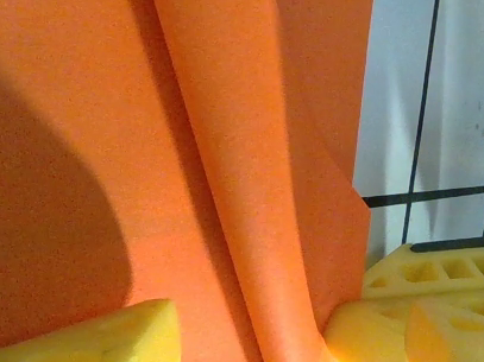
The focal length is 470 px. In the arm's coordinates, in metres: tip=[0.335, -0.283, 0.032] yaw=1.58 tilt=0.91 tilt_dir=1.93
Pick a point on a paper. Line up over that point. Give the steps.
Paper: pixel (83, 102)
Spot straight below the gripper: (212, 289)
Gap right in the picture ~ -0.027 m
Gap up in the picture ~ 0.045 m
Picture right, in the arm's axes = (cos(yaw), sin(yaw)) = (cos(1.58), sin(1.58)) = (-0.009, 1.000)
Picture up, in the arm's axes = (-sin(yaw), cos(yaw)) = (-1.000, -0.009)
Move = gap right * picture right + gap up * picture up = -0.027 * (-0.009, 1.000) + 0.045 * (-1.000, -0.009) = (-0.045, -0.027) m
Target = tip + move = (0.335, -0.283) + (-0.045, -0.027) = (0.290, -0.310) m
Length of the move = sqrt((-0.045)**2 + (-0.027)**2) = 0.052 m
Lined up already (within 0.02 m)? 0.052 >= 0.02, so no
